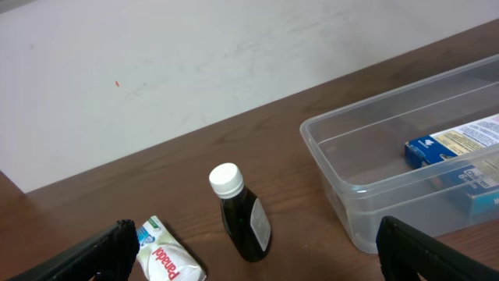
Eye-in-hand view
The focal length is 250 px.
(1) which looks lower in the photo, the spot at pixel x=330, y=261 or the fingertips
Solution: The spot at pixel x=330, y=261
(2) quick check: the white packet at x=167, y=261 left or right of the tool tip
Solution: Left
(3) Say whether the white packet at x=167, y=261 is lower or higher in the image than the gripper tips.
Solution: Lower
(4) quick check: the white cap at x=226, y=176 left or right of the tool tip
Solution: Left
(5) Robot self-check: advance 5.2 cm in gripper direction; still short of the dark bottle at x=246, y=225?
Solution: Yes
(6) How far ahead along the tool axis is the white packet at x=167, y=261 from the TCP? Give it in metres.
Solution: 0.118 m
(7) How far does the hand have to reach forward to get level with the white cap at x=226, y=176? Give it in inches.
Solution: 5.0 in
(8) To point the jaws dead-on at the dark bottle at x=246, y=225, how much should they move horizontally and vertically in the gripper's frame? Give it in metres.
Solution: Left 0.004 m; down 0.114 m
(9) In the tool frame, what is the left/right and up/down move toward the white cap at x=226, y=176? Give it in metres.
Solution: Left 0.023 m; down 0.062 m
